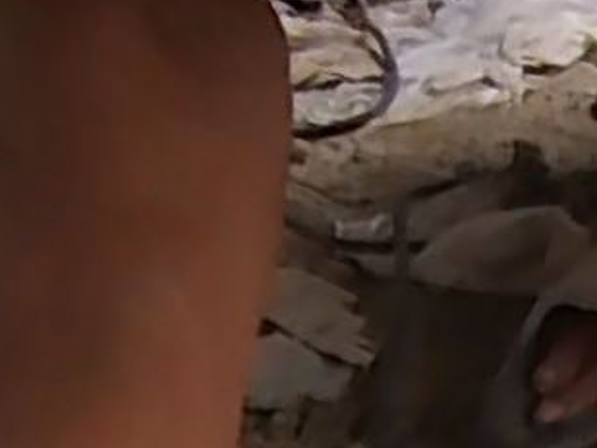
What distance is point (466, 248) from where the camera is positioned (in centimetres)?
60.2

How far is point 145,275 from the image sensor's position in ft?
0.777

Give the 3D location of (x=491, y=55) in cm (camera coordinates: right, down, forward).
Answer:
(12.1, -10.7, 83.1)

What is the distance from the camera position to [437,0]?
0.952 metres

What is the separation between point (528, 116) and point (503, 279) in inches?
8.17

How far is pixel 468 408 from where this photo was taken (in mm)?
508

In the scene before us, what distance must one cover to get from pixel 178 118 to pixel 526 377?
9.83 inches

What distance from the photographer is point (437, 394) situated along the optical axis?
0.530 meters

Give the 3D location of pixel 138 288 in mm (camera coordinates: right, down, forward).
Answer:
(-26, 11, 230)

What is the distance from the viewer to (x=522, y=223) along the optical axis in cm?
61.2

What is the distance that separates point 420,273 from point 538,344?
4.00 inches

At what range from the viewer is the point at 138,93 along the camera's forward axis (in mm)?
288

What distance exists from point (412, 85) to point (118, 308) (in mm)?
598

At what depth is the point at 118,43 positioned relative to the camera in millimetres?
297

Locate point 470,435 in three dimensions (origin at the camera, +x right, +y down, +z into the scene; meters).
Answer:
(0.064, 0.079, 0.491)

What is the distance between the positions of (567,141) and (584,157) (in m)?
0.029

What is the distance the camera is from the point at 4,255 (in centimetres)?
24.2
